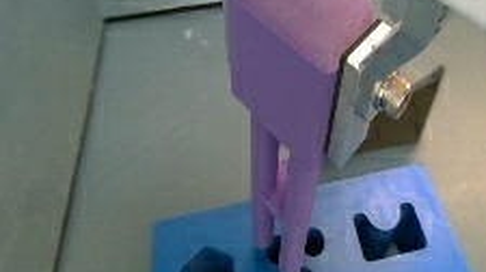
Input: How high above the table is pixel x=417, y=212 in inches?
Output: It's 2.0 inches up.
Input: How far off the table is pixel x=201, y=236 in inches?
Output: Its height is 1.9 inches.
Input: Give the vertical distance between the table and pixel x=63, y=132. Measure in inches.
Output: It's 0.6 inches up.
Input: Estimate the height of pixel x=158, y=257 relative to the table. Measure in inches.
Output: It's 1.9 inches up.
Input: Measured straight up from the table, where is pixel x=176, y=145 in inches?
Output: It's 0.0 inches up.
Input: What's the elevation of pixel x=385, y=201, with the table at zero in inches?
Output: Its height is 1.9 inches.
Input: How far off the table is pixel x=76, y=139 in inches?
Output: Its height is 0.0 inches.
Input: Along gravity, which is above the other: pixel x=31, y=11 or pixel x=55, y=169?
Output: Pixel x=31, y=11 is higher.
